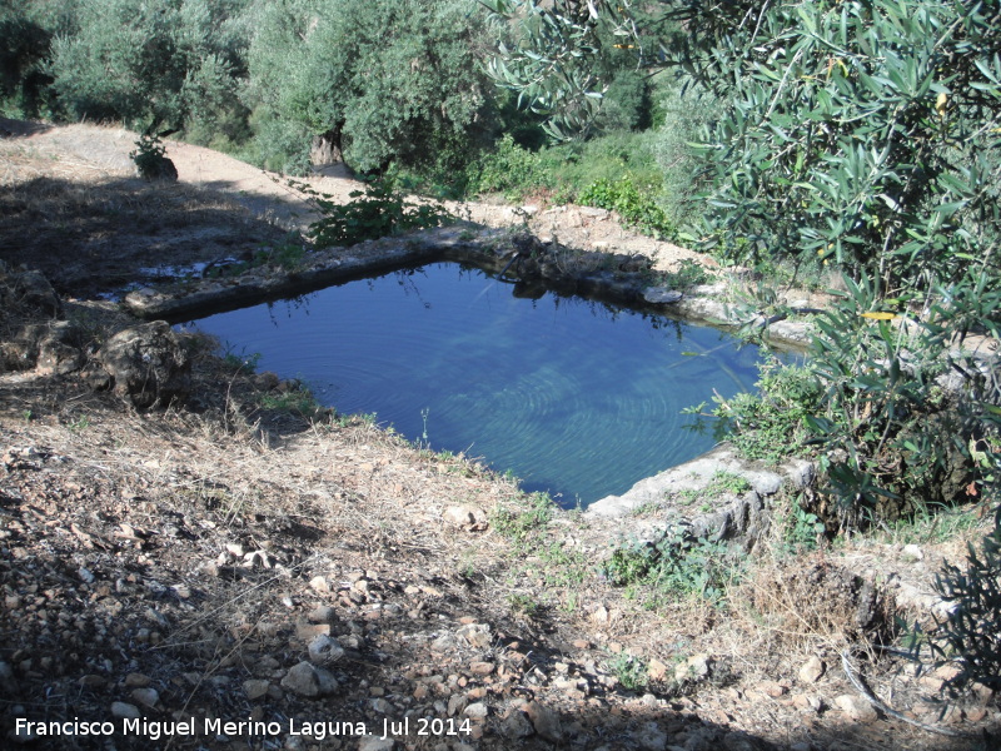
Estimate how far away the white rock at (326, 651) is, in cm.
334.6
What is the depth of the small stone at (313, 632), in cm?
349.8
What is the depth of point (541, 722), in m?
3.129
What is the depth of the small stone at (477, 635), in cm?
369.3
